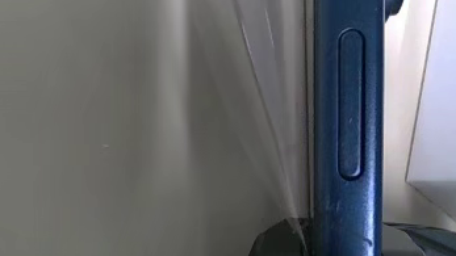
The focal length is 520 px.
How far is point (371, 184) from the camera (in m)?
0.068
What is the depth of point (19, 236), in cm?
8.4
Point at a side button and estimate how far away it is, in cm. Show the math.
Pixel: (350, 104)
Edge pixels: (351, 29), (351, 179)
Size in the image = 179 − 29 = 150 px
Actual size ≈ 2.0 cm
Distance = focal length × actual size / size in the image = 520 × 2.0 / 150 = 6.9 cm
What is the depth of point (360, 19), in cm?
6.7
